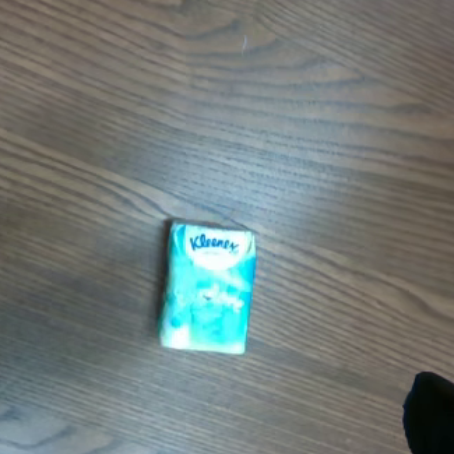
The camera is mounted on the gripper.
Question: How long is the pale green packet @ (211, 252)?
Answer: 73 mm

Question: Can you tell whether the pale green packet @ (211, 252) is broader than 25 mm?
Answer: yes

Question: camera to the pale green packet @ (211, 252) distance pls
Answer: 268 mm

